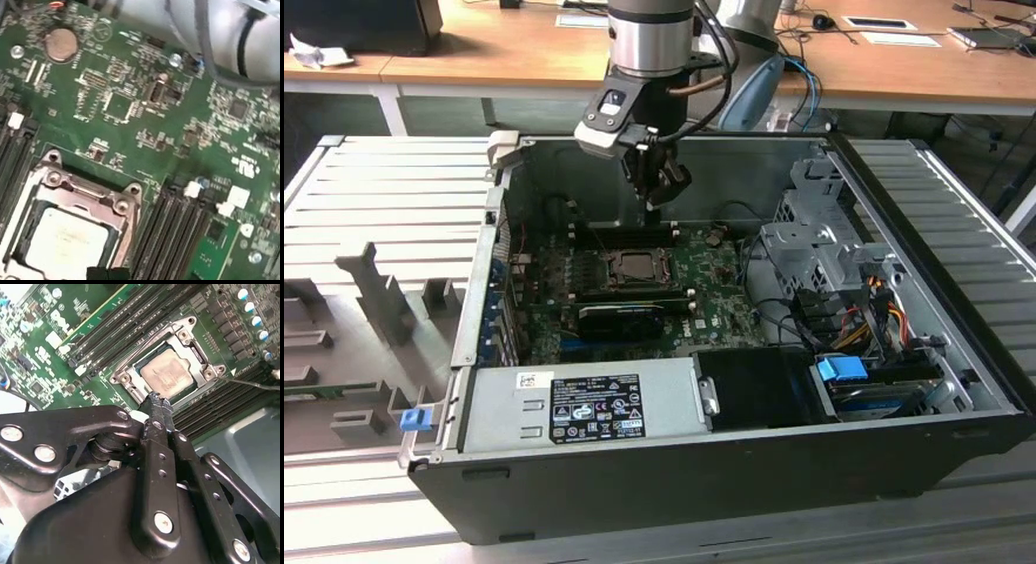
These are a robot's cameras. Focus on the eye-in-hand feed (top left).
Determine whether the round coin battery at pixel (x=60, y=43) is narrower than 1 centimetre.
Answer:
no
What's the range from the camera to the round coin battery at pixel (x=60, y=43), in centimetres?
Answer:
24.2 centimetres
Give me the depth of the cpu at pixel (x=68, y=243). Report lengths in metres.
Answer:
0.240 metres
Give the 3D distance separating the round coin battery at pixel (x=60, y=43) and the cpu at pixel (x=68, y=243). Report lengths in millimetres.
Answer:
123 millimetres
